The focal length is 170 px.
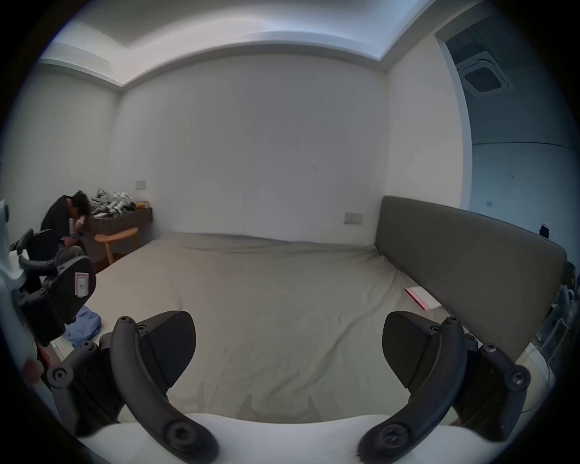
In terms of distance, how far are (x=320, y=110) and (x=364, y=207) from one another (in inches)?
37.60

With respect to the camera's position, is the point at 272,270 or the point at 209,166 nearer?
the point at 272,270

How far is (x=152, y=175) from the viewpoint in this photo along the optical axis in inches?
52.36

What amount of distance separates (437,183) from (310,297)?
103.2cm

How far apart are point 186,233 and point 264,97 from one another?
145.5 centimetres

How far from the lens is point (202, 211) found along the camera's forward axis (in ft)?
4.733

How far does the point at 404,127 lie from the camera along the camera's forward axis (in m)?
1.054

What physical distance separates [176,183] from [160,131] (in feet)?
2.037

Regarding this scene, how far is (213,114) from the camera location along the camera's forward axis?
3.989 ft

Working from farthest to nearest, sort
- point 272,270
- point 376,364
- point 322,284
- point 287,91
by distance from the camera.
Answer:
point 287,91 > point 272,270 > point 322,284 > point 376,364

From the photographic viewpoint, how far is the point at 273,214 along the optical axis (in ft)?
4.808

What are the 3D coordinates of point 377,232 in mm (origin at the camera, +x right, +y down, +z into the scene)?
(807, 4, 1462)

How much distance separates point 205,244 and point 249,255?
40.9 centimetres

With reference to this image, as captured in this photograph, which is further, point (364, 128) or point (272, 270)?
point (364, 128)

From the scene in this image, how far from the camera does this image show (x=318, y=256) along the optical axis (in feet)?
4.055

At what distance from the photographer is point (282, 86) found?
1.169m

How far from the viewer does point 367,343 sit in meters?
0.492

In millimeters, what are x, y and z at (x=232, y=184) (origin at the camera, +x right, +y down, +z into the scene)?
(-502, -414, 1391)

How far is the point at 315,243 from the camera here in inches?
59.10

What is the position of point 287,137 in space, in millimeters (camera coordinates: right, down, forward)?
(-26, -795, 1300)

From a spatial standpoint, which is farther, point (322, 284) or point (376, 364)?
point (322, 284)

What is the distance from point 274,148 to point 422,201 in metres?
1.193

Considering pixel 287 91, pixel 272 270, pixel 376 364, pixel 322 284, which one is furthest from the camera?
pixel 287 91
